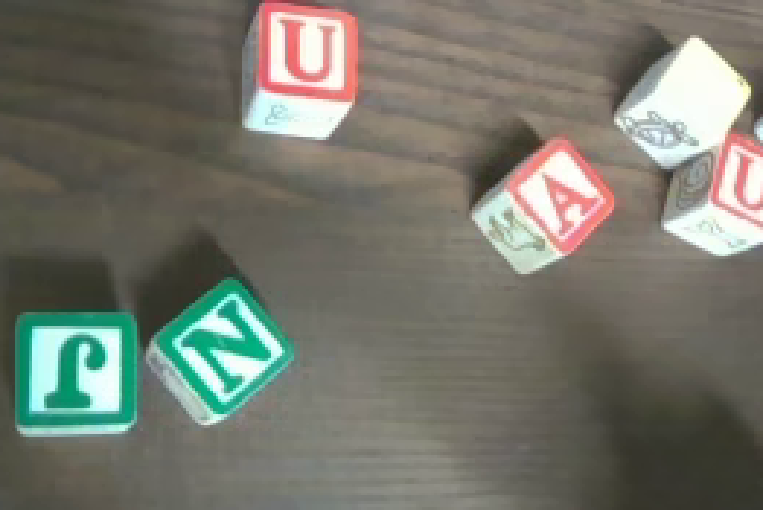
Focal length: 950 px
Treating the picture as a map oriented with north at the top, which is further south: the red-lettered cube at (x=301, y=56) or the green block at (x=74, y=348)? the green block
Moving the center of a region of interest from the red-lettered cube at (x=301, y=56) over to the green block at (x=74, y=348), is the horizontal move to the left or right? left
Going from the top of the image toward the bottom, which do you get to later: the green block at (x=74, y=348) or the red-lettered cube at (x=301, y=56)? the green block
